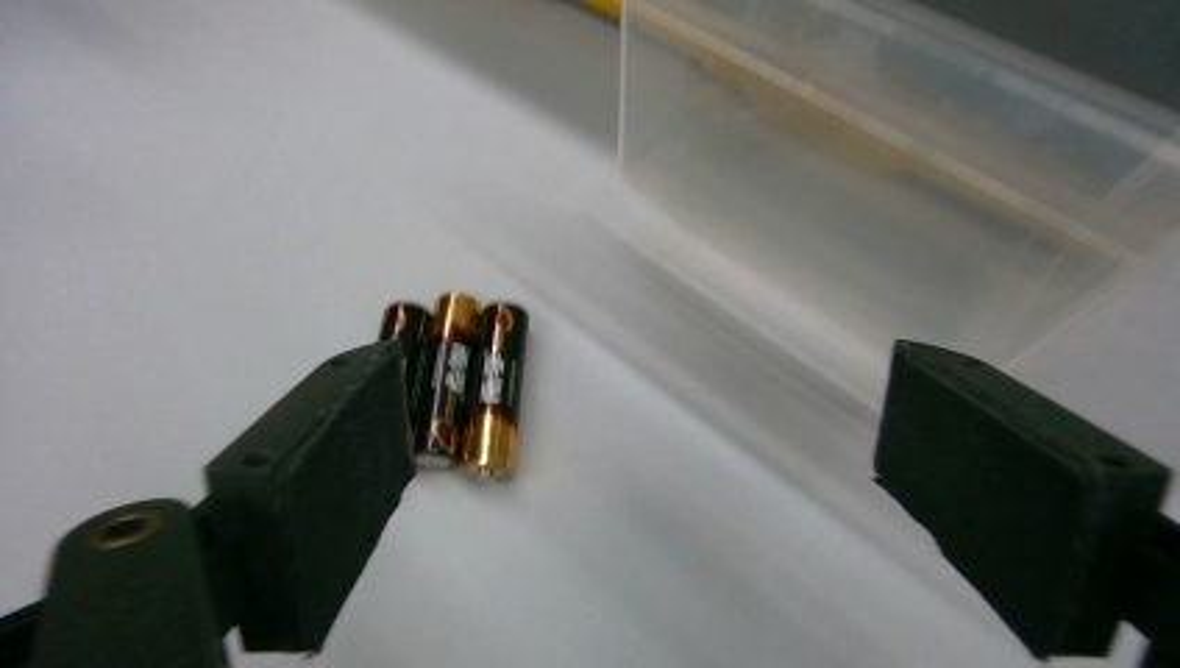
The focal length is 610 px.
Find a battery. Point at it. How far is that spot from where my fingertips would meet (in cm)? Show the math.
Where the fingertips would meet: pixel (636, 380), depth ~ 11.2 cm
Battery: pixel (488, 449), depth ~ 15.6 cm
Forward = object depth - fingertip depth = 15.6 - 11.2 = 4.4 cm
Right of the fingertips ~ -3.5 cm
Down from the fingertips ~ 2.1 cm
Straight-line distance = sqrt(forward**2 + right**2 + down**2) = sqrt(4.4**2 + (-3.5)**2 + 2.1**2) = 6.0 cm
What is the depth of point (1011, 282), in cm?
19.2
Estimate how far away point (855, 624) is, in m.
0.141
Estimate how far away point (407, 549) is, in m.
0.150
